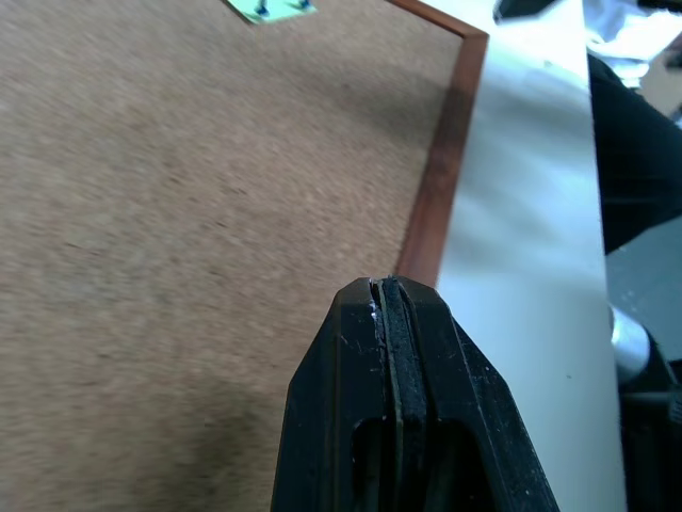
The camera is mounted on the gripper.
### Is it more than 2.5 inches from the camera to the spot at pixel (30, 425)?
Options: Yes | No
Yes

### Which one's further back, the spot at pixel (518, 278) or the spot at pixel (180, 300)?
Options: the spot at pixel (180, 300) | the spot at pixel (518, 278)
the spot at pixel (518, 278)

### Roughly how far is the spot at pixel (518, 278) from the spot at pixel (407, 250) in the actual scene?
Options: 1.4 inches | 0.8 inches | 2.4 inches
2.4 inches

### I'd like to know how much farther the spot at pixel (449, 228) is than the spot at pixel (234, 370) from where the camera is.
Options: 2.7 inches | 1.4 inches | 1.9 inches | 1.0 inches
2.7 inches

### Is the spot at pixel (407, 250) more than 12 inches from where the picture was taken?
Options: Yes | No
No

